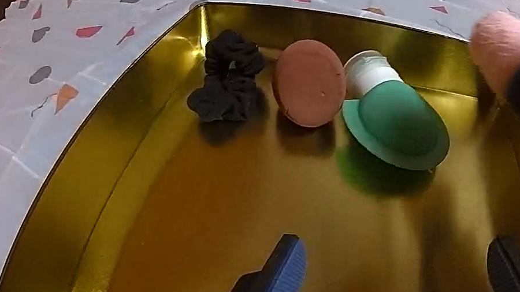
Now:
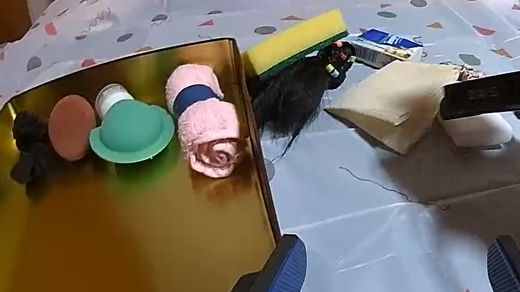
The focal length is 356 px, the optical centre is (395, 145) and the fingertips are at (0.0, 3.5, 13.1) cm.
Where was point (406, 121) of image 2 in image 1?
out of view
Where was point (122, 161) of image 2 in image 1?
[386, 159]
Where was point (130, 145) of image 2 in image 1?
[400, 143]
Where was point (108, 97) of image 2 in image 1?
[372, 67]
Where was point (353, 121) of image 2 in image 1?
out of view
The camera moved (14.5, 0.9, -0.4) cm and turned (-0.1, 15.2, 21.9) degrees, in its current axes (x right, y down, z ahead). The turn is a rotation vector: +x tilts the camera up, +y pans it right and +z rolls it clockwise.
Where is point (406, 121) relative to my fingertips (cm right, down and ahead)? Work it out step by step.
Same point in image 1: out of view, so can't triangulate
Estimated depth ≈ 28.8 cm
Right of the camera = (x − centre x) × depth ÷ focal length = (406 − 395) × 28.8 ÷ 356 = 0.9 cm
Down from the camera = (y − centre y) × depth ÷ focal length = (121 − 145) × 28.8 ÷ 356 = -1.9 cm
Offset = (right, down, depth) − fingertips = (0.9, -1.9, 28.8) − (0.0, 3.5, 13.1) = (0.9, -5.4, 15.7) cm
Between the fingers? no
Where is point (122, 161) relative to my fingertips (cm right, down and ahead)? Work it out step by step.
Same point in image 1: (386, 159)
Lens distortion: too large to triangulate
Estimated depth ≈ 20.0 cm
Right of the camera ≈ -19.6 cm
Down from the camera ≈ 1.1 cm
Offset = (right, down, depth) − fingertips = (-19.6, 1.1, 20.0) − (0.0, 3.5, 13.1) = (-19.6, -2.4, 6.9) cm
Between the fingers? no
